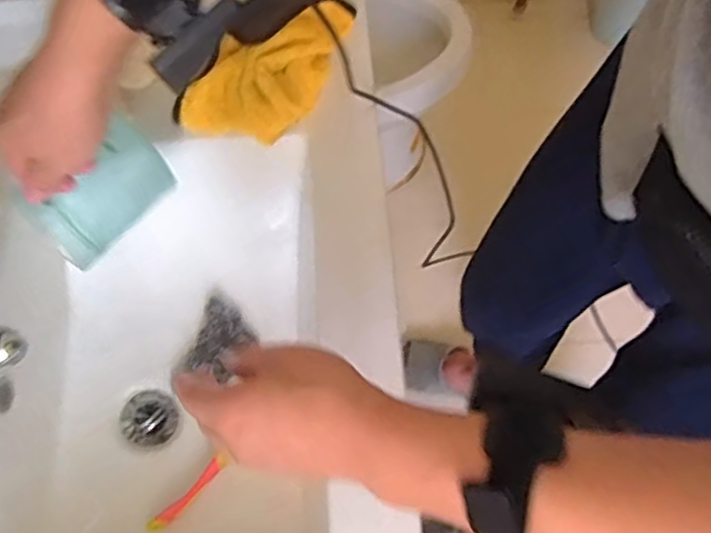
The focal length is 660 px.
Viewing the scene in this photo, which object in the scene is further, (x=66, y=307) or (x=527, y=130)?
(x=527, y=130)

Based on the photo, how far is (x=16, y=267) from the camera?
0.616m

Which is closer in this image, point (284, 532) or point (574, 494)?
point (574, 494)

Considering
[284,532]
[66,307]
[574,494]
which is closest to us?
[574,494]

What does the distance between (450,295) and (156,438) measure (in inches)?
34.52

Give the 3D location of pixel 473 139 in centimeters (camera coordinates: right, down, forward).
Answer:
(27.2, -29.8, 160.4)

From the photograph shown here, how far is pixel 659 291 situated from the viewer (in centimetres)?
59.7

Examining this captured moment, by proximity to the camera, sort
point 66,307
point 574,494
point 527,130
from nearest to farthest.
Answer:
point 574,494
point 66,307
point 527,130

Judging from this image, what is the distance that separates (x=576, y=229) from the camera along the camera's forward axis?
1006mm

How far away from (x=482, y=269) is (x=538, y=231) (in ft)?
0.320

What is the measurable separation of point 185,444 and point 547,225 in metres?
0.648

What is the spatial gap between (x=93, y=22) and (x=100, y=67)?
30mm

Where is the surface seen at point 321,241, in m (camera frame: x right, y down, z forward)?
(-0.032, -0.023, 0.598)

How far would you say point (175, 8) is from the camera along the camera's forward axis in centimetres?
40.1

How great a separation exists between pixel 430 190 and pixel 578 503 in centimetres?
124.7

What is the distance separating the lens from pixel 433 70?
1.282 meters

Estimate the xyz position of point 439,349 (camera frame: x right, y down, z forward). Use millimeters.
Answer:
(171, 174, 1380)

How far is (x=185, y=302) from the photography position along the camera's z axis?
71.1cm

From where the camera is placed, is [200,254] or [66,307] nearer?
[66,307]

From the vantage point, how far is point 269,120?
603 mm

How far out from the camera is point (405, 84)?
4.113 ft

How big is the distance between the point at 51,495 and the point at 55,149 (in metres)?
0.341

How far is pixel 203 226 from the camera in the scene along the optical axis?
0.721 meters
